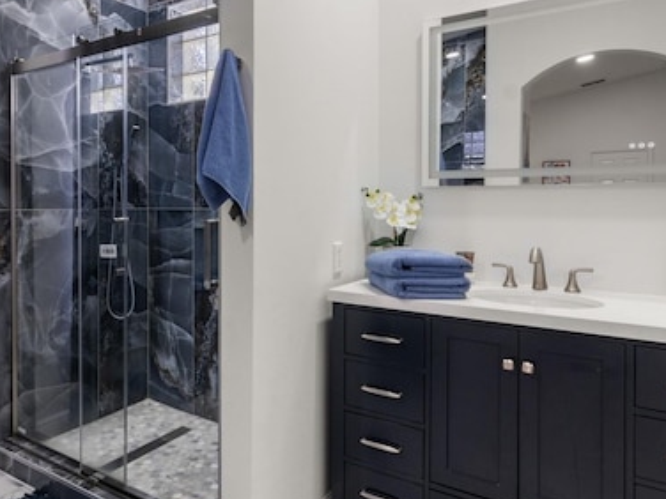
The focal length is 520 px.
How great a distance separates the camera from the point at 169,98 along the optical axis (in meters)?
2.57

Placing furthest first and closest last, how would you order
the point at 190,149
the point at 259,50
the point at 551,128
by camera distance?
the point at 190,149 → the point at 551,128 → the point at 259,50

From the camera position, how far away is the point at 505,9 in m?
2.13

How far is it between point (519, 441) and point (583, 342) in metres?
0.36

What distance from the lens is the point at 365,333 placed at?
6.20 ft

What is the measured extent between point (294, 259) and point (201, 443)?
131 centimetres

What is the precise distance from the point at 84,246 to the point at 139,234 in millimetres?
280

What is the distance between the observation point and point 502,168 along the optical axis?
2.17 m

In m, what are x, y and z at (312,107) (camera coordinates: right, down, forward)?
(-0.08, -0.51, 1.86)

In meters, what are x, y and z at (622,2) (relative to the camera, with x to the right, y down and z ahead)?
(1.01, -0.89, 1.98)

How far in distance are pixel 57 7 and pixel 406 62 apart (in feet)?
5.95

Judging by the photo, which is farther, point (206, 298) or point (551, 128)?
point (206, 298)

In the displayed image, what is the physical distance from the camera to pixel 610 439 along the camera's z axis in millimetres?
1599

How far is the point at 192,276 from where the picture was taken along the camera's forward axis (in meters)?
2.74

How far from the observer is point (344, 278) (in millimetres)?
2153

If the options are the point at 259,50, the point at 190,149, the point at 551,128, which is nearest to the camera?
the point at 259,50

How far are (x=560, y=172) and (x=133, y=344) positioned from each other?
2158 millimetres

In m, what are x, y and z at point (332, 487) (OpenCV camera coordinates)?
(-0.02, 0.87, 1.98)

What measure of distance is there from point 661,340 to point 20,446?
251 cm

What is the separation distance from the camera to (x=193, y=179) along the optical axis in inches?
102

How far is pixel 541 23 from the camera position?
82.6 inches

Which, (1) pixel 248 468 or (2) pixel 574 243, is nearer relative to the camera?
(1) pixel 248 468
